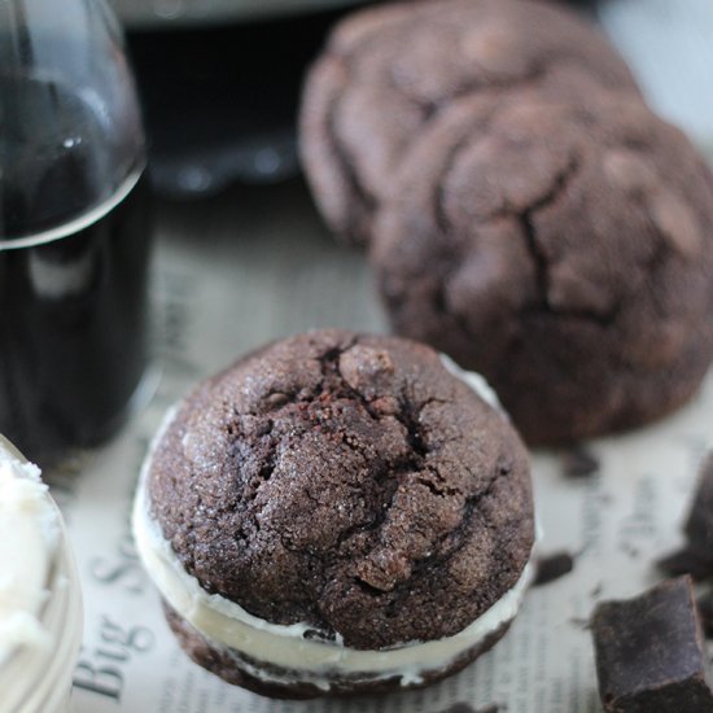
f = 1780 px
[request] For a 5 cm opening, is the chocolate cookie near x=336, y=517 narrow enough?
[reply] no
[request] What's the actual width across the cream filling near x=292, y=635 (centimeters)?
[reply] 5.9
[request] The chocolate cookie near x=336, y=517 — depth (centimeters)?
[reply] 29.0
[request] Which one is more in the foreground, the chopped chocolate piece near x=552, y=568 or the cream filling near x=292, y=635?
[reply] cream filling
